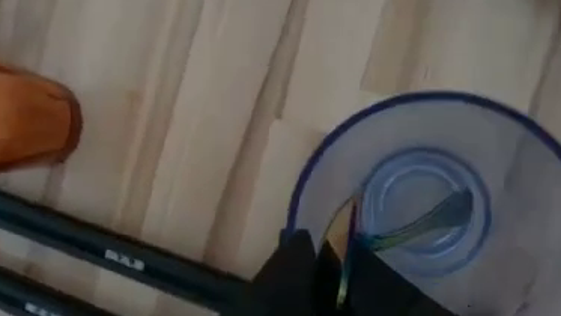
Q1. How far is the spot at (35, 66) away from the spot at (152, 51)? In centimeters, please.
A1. 9.1

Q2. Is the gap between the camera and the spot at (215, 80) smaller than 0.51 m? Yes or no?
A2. Yes

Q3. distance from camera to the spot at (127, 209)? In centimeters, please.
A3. 31.8

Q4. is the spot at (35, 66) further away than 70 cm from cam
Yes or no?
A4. No

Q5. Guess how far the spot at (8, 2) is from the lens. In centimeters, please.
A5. 34.6

